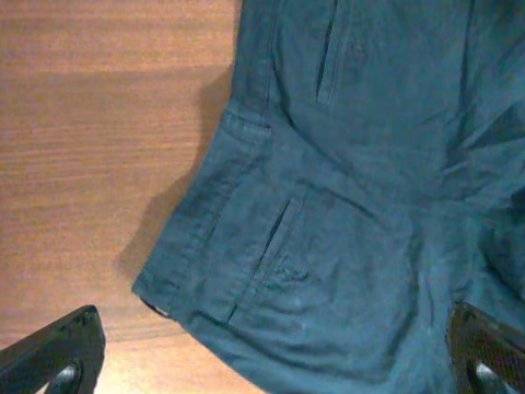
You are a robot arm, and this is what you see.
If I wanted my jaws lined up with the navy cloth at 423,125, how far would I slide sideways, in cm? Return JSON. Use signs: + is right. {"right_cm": 15.6}
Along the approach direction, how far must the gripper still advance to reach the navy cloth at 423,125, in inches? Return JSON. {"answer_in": 12.0}
